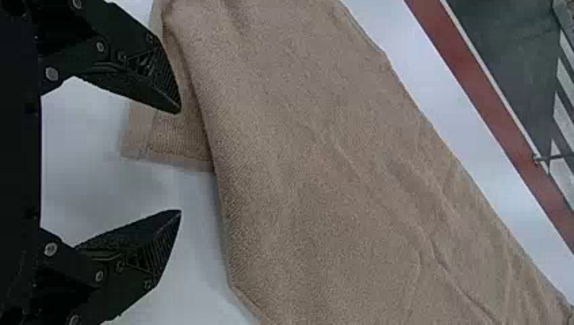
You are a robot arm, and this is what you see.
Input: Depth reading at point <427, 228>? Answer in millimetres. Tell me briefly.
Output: Looking through the camera, point <427, 228> is about 353mm away.
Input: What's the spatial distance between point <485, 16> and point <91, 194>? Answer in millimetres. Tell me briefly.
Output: A string stretched from point <485, 16> to point <91, 194> would measure 3931mm.
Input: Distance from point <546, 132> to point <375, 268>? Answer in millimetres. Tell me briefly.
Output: Point <375, 268> and point <546, 132> are 4152mm apart.
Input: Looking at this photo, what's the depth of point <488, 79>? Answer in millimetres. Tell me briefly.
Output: In camera coordinates, point <488, 79> has a depth of 2710mm.
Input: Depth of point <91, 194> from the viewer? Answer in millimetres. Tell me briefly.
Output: Point <91, 194> appears at a camera distance of 186mm.
